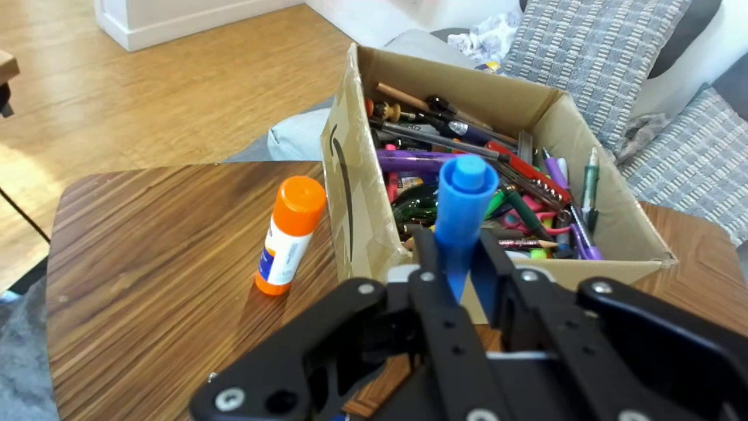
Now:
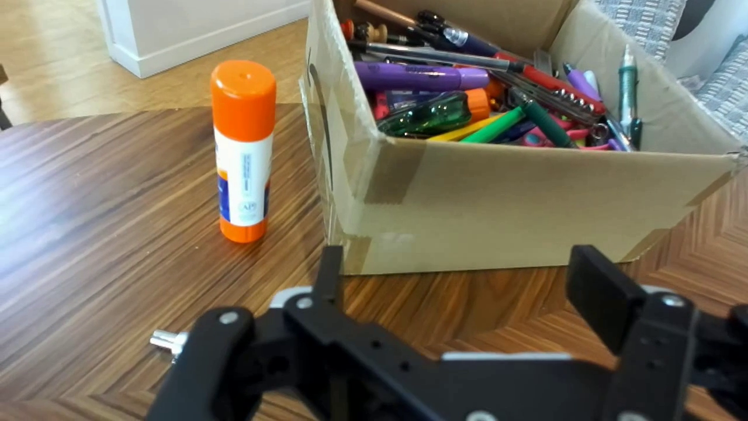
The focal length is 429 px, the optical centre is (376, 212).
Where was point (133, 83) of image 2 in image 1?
[120, 56]
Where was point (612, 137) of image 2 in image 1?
[573, 222]
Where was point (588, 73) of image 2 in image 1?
[561, 161]
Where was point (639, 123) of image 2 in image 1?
[596, 211]
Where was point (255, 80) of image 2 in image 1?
[311, 196]
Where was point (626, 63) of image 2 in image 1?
[591, 162]
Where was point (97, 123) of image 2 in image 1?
[150, 176]
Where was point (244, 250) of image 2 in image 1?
[274, 302]
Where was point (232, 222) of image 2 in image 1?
[269, 281]
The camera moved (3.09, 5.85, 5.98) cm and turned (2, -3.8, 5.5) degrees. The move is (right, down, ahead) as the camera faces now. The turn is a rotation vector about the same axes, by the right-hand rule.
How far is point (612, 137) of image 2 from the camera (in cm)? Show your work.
In image 1: (573, 222)
Lens distortion: small
With the camera's turn undone = (573, 222) rotated by (-2, 3.8, -5.5) degrees = (609, 217)
Parallax in y = 217 - 137 = 80 px
Pixels from centre = 217 - 212 = 5 px
Depth = (focal length · move down - pixels from centre · move ahead) / parallax = (429 · 5.85 - 5 · 5.98) / 80 = (2509.65 - 29.9) / 80 = 2479.75 / 80 = 31.0 cm
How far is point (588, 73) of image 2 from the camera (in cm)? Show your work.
In image 1: (561, 161)
Lens distortion: small
With the camera's turn undone = (561, 161) rotated by (-2, 3.8, -5.5) degrees = (590, 155)
Parallax in y = 155 - 73 = 82 px
Pixels from centre = 155 - 212 = -57 px
Depth = (focal length · move down - pixels from centre · move ahead) / parallax = (429 · 5.85 - (-57) · 5.98) / 82 = (2509.65 - (-340.86)) / 82 = 2850.51 / 82 = 34.8 cm
